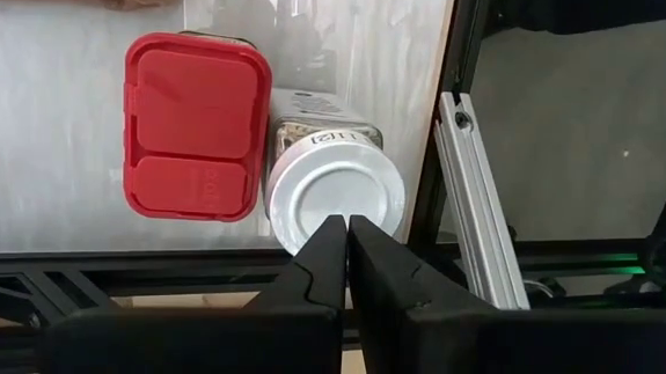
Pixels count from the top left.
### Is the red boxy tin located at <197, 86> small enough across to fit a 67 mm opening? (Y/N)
Y

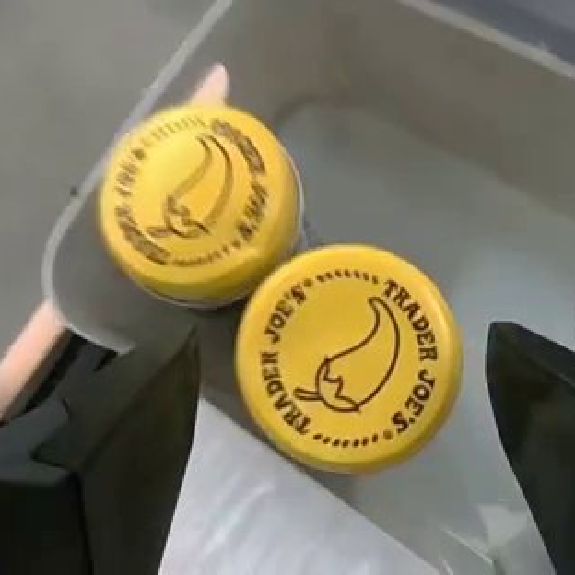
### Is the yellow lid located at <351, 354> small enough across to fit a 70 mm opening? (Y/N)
Y

